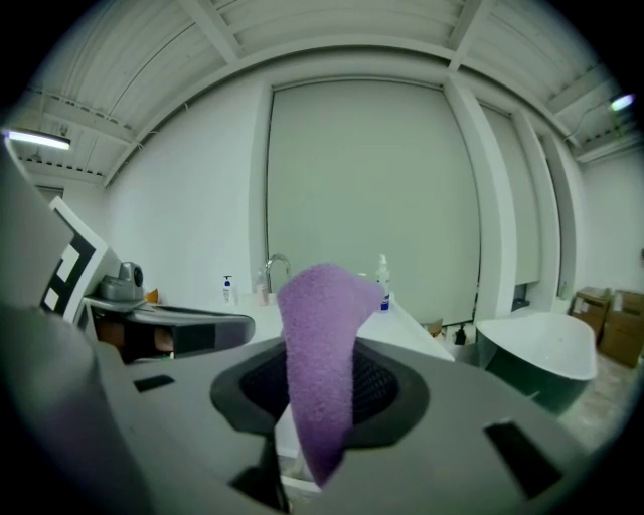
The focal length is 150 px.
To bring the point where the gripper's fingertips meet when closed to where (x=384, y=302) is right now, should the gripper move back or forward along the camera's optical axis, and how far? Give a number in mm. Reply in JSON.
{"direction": "forward", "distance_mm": 492}

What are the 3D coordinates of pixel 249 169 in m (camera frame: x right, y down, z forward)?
(-0.446, -0.536, 0.778)

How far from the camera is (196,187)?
831 millimetres

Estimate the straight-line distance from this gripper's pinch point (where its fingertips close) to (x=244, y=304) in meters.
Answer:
0.77

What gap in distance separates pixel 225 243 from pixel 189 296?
0.54 m

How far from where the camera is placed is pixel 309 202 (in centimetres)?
93.3

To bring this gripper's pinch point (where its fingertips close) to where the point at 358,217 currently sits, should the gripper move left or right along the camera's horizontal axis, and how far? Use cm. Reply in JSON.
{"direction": "right", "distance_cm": 22.4}

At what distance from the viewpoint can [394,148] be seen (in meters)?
0.85

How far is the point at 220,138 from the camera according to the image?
794mm

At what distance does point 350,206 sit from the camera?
912mm

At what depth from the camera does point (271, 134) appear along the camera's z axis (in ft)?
3.03

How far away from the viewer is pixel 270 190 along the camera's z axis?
0.95 m

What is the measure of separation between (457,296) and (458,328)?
0.23 metres

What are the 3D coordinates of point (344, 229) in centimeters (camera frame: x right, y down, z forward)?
(12.9, -18.1, 92.6)

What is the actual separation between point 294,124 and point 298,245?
0.93 metres

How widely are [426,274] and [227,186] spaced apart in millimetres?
1390

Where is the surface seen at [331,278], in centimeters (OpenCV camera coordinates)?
(0.5, 1.2, 9.5)

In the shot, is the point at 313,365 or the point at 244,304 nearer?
the point at 313,365

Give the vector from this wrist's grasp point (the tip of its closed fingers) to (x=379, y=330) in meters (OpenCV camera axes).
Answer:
(0.194, 0.186, 0.358)

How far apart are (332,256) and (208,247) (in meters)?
0.80

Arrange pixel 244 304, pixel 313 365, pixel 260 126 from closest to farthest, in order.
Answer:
pixel 313 365
pixel 244 304
pixel 260 126

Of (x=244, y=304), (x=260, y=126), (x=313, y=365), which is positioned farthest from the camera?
(x=260, y=126)

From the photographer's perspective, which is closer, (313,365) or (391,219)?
(313,365)

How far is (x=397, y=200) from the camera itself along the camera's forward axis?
0.88 meters

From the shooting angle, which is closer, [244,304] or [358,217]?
[244,304]

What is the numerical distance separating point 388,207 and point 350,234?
0.30 m

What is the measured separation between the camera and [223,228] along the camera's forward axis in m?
0.81
